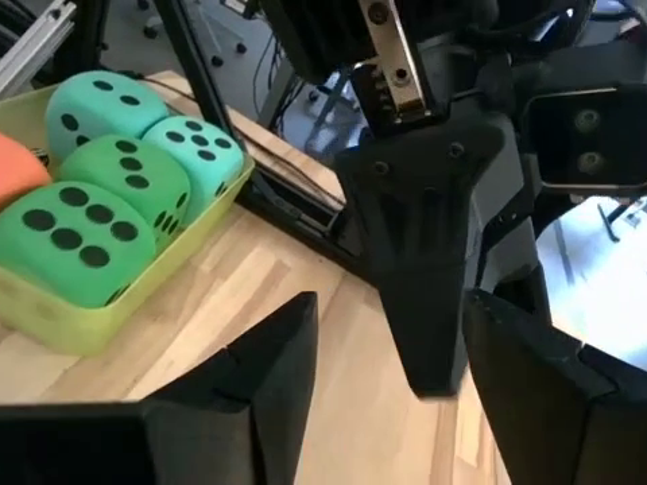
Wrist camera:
Does the big green die at column 80, row 253 lie on the left-hand or right-hand side of the gripper? Tell me briefly.
Answer:
Left.
How far must I push the gripper forward so the fingertips line up with the big green die at column 80, row 253? Use cm. Tell me briefly.
Answer:
15 centimeters ahead.
